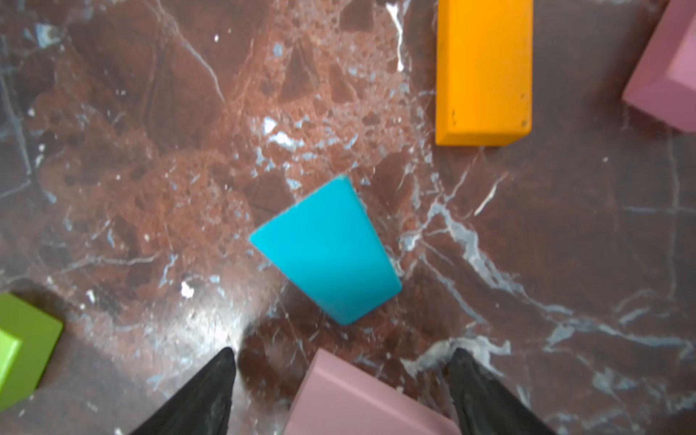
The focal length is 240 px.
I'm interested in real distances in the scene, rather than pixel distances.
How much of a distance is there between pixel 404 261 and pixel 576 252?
2.64 inches

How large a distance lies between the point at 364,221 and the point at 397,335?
0.175 ft

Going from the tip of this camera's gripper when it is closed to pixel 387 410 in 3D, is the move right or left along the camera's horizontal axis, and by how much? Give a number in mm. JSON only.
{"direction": "right", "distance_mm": 18}

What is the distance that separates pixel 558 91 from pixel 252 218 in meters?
0.13

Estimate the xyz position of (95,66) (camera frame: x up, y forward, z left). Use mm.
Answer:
(63, 108, 107)

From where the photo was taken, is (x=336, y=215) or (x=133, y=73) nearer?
(x=336, y=215)

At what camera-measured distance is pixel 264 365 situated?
10.1 centimetres

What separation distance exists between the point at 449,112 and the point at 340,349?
0.09 meters

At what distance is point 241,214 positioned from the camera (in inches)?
4.05

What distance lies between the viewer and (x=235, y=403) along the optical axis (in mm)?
101

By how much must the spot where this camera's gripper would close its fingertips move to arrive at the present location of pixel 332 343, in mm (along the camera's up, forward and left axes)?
(3, 6, 2)

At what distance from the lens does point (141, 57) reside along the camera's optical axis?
0.11m

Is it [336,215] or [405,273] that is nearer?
[336,215]

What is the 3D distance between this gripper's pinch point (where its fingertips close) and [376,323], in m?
0.02

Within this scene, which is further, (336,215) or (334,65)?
(334,65)

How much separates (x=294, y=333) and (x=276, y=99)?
0.09m

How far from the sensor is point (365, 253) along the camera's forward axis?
7.9 cm

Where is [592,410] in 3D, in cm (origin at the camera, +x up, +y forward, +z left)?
(-6.9, 9.5, -9.8)

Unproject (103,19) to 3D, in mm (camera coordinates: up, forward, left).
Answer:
(82, 108, 104)

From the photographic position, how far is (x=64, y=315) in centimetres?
10.5

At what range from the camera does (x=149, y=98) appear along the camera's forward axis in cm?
10.6

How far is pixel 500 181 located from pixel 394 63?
6.2 cm

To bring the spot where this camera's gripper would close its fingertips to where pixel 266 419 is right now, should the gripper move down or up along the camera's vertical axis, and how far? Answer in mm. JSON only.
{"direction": "down", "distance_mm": 26}

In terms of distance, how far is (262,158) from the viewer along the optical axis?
10.3 centimetres

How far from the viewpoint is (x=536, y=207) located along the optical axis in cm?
9.8
